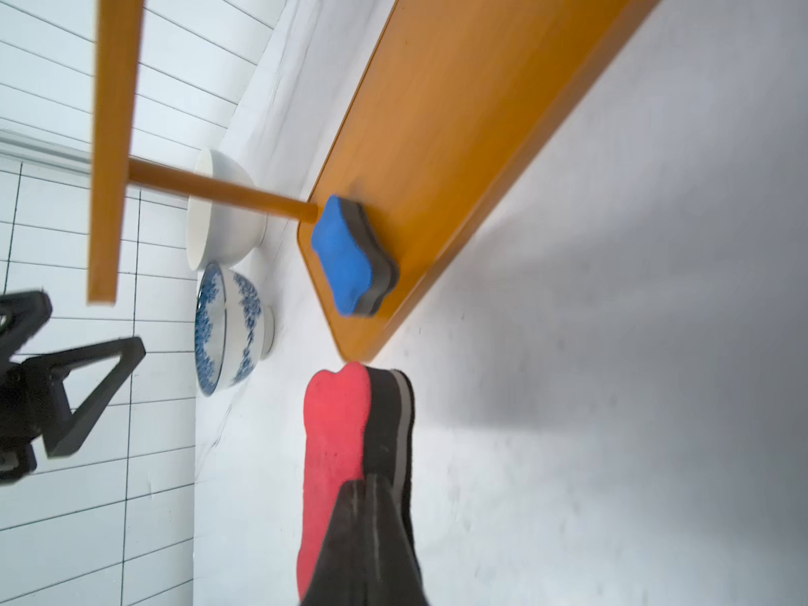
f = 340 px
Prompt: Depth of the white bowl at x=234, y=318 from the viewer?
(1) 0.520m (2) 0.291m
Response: (2) 0.291m

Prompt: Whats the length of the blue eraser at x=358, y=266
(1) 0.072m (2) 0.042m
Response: (1) 0.072m

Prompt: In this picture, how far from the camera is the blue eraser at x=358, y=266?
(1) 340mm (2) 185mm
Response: (2) 185mm

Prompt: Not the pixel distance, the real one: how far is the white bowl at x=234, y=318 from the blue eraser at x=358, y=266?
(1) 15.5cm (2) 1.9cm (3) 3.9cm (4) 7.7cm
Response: (1) 15.5cm

